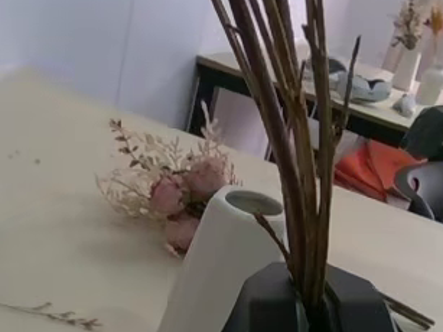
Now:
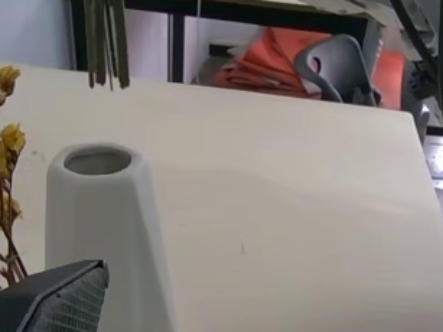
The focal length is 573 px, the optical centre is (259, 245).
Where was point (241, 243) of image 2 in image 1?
hidden
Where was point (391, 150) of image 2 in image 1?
out of view
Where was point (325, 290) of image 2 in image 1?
out of view
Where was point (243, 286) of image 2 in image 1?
out of view
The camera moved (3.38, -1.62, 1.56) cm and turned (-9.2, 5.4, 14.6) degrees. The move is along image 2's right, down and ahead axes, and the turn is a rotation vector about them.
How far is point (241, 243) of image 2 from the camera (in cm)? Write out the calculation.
Same point in image 1: hidden, so can't triangulate
Estimated depth ≈ 45.4 cm
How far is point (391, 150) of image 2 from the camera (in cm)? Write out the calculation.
Same point in image 1: out of view, so can't triangulate
Estimated depth ≈ 65.3 cm
